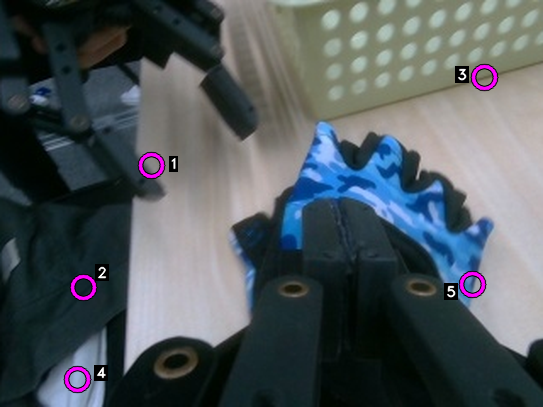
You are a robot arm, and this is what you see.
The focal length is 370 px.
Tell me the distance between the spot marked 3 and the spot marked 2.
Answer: about 333 mm
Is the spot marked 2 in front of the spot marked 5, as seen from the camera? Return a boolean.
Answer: false
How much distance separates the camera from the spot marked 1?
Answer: about 250 mm
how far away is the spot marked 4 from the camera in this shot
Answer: about 263 mm
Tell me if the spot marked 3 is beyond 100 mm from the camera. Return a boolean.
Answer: true
